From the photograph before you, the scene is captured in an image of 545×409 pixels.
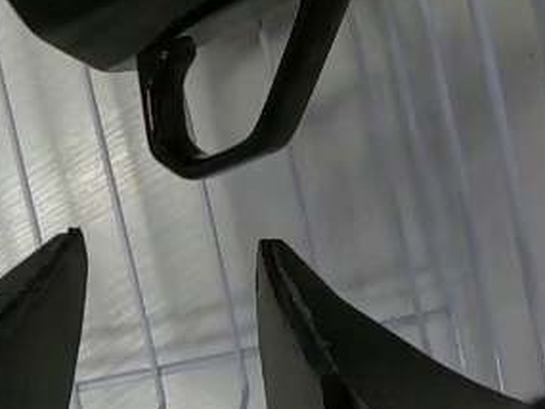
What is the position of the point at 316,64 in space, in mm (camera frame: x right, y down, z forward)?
(10, -34, 183)

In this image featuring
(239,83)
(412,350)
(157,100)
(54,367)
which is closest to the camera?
(412,350)

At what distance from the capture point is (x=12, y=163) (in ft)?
0.893

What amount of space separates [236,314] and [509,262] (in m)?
0.100

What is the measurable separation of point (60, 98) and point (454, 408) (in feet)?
0.742

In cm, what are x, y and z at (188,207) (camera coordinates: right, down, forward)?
(-3.1, 0.1, 27.5)

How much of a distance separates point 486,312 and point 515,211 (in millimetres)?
38

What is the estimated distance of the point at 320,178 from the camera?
275 millimetres

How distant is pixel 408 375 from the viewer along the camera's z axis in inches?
3.29

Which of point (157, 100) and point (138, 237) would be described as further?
point (138, 237)

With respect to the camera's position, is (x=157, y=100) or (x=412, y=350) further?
(x=157, y=100)

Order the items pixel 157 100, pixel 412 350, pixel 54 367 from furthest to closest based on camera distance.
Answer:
1. pixel 157 100
2. pixel 54 367
3. pixel 412 350

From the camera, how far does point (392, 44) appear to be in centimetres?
27.0

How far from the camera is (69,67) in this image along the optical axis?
10.58 inches

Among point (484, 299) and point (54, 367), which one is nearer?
point (54, 367)

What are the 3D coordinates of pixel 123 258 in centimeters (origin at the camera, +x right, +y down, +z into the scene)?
(-5.6, 2.0, 27.6)

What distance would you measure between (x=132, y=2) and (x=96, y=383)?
15.6cm

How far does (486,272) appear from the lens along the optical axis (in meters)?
0.279

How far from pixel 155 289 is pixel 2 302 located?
6.94 inches

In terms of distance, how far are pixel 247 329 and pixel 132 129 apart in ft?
0.280

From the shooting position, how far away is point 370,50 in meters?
0.270

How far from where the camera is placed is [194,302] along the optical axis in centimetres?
27.8

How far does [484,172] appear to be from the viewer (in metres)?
0.276
